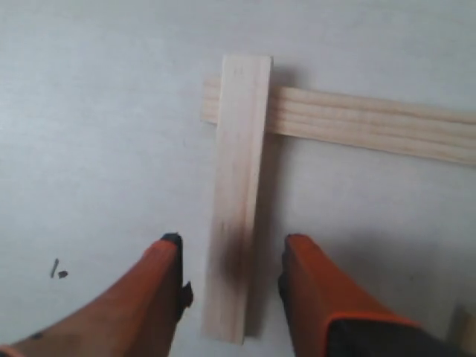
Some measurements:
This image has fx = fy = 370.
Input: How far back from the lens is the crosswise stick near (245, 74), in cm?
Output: I'd say 13cm.
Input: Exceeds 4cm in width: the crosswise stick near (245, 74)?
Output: No.
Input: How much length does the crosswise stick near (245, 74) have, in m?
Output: I'd put the crosswise stick near (245, 74) at 0.10m.
